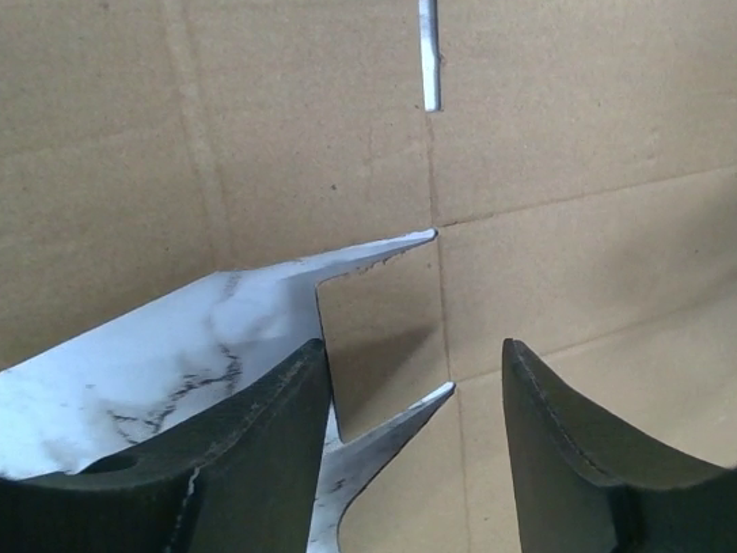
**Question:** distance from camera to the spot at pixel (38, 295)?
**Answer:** roughly 5.0 in

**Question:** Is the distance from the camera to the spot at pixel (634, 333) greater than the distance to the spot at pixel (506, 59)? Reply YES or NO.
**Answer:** YES

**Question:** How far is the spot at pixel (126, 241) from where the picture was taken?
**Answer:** roughly 5.1 in

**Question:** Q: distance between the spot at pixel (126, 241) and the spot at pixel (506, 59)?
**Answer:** roughly 3.8 in

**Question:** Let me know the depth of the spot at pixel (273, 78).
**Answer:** roughly 5.0 in

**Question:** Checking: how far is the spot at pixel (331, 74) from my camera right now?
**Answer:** roughly 5.1 in

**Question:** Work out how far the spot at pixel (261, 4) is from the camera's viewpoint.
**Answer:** roughly 4.8 in

